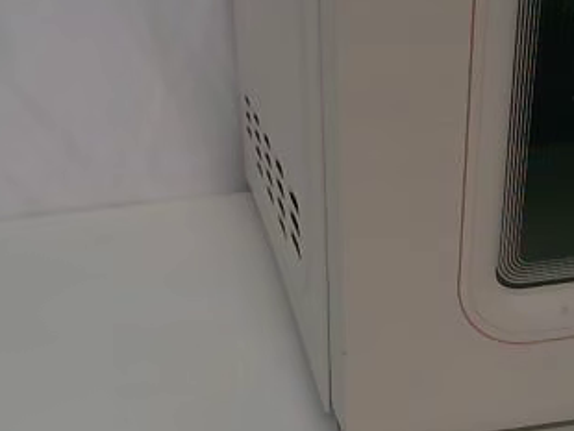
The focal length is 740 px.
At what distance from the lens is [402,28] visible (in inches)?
7.99

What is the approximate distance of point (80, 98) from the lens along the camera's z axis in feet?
1.558

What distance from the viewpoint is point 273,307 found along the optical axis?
0.381 m

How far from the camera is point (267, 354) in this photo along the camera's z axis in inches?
13.51

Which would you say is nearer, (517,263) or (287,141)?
(517,263)

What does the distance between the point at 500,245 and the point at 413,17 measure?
0.081 metres

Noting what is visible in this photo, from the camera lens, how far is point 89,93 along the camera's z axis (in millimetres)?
475

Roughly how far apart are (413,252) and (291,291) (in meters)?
0.120

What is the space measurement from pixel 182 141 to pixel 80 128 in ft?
0.226

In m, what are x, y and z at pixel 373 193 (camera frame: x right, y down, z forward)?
(0.025, -0.007, 0.222)

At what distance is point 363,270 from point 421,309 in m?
0.026

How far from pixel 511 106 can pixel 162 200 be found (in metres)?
0.331

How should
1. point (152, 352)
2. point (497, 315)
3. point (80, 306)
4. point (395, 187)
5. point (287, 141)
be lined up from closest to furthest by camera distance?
point (395, 187) < point (497, 315) < point (287, 141) < point (152, 352) < point (80, 306)

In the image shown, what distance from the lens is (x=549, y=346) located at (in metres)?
0.259

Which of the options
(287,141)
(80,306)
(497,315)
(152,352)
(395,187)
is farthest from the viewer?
(80,306)

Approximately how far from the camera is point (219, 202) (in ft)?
1.665

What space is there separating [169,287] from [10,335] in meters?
0.087

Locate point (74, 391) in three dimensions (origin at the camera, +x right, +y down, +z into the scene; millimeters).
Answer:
(-94, 78, 321)

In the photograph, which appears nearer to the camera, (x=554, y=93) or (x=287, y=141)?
(x=554, y=93)

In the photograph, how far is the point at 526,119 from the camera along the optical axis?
0.737 feet

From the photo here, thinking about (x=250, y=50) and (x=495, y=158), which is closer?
(x=495, y=158)

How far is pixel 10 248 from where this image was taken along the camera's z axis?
447mm

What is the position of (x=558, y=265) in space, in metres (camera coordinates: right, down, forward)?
(0.090, 0.017, 0.249)
